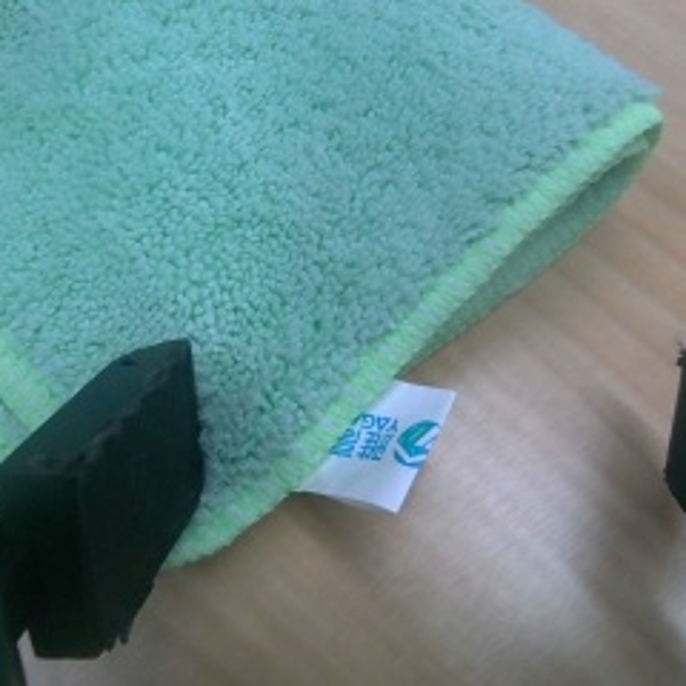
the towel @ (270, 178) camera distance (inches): 4
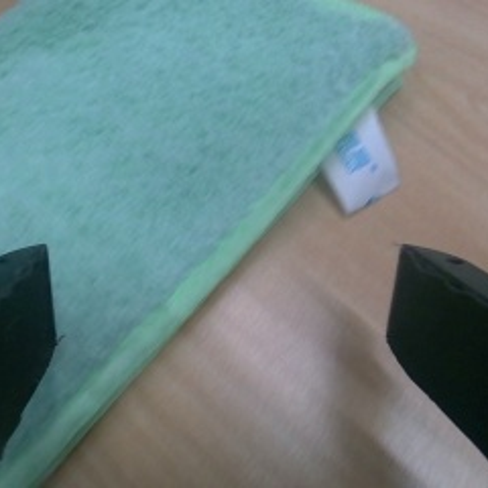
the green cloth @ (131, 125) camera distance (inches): 6
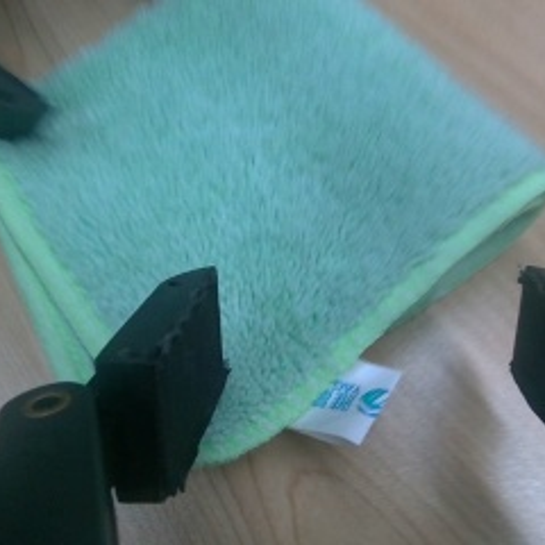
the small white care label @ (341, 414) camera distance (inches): 5
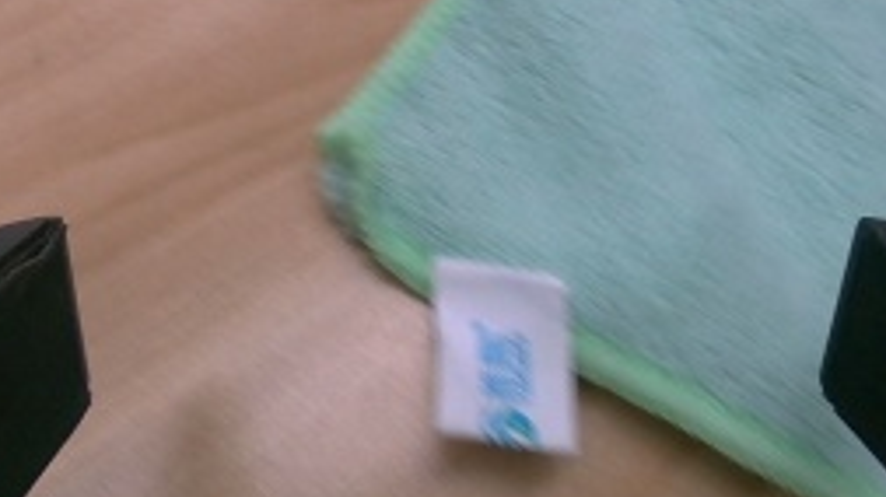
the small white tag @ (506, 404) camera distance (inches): 5
